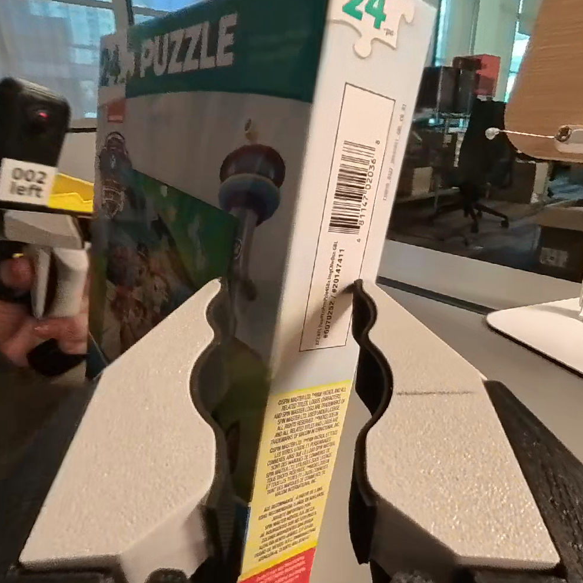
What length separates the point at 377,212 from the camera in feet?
0.460

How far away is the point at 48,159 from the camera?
0.358 m

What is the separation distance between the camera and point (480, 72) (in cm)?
505.3

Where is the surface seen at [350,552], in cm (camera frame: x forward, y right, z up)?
(20.6, 2.7, -11.9)

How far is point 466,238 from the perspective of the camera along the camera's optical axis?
3787 millimetres

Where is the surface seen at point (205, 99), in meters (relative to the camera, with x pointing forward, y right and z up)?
(0.160, -0.028, 0.061)

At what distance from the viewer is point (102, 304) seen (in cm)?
25.9

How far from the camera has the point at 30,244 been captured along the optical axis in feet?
0.908

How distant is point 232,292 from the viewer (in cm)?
14.9

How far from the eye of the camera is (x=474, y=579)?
59 millimetres

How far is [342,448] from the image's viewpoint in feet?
0.903

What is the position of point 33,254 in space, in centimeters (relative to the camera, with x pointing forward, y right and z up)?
(27.9, -15.0, 2.0)
